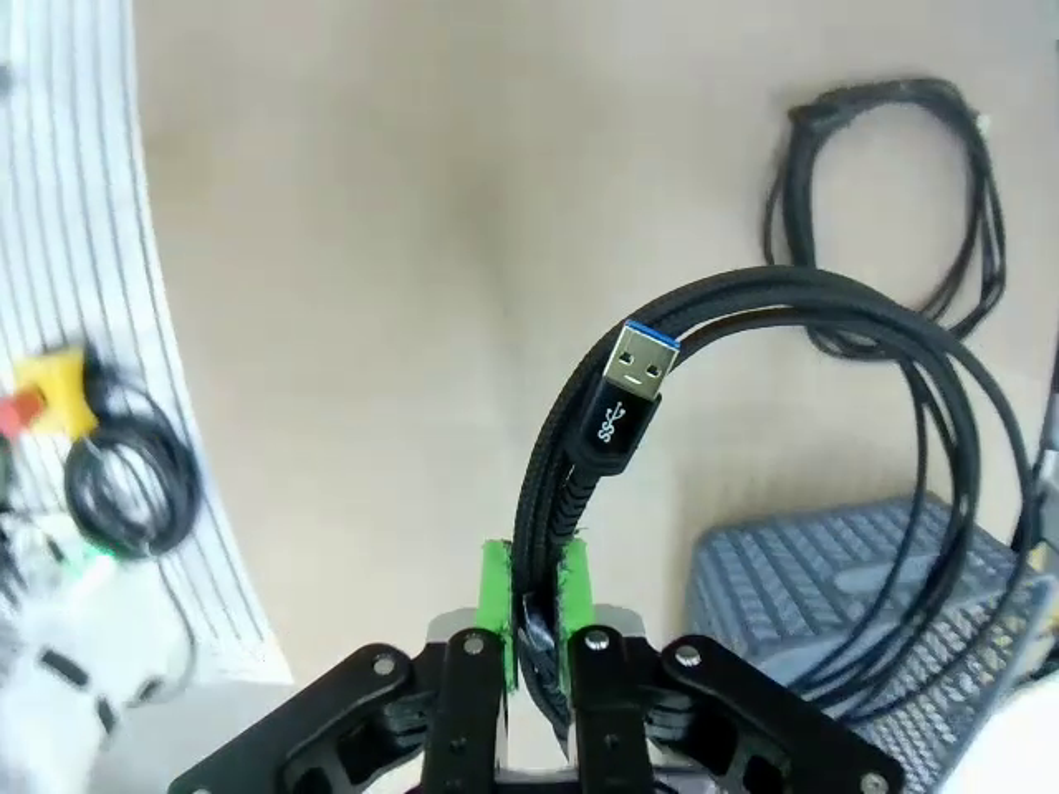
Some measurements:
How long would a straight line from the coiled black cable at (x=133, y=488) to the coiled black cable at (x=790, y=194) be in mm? 578 millimeters
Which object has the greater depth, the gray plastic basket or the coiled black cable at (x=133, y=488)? the coiled black cable
